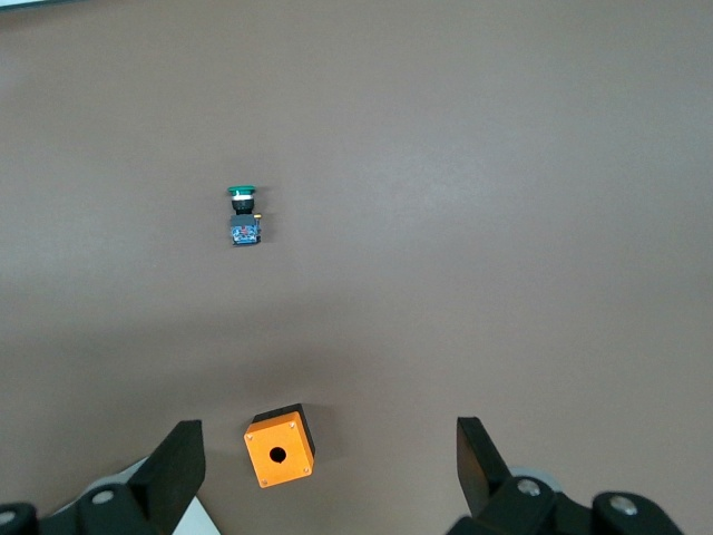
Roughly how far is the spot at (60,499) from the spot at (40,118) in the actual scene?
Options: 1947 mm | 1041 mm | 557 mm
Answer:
557 mm
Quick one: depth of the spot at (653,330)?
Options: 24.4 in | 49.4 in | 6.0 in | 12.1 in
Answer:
24.4 in
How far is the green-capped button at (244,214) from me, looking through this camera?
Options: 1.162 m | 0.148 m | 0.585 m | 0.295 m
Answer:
0.585 m
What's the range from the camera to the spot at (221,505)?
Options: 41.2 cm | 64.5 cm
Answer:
64.5 cm
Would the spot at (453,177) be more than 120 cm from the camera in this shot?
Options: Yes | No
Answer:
No
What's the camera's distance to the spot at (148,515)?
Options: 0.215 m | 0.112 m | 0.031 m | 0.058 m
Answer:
0.112 m
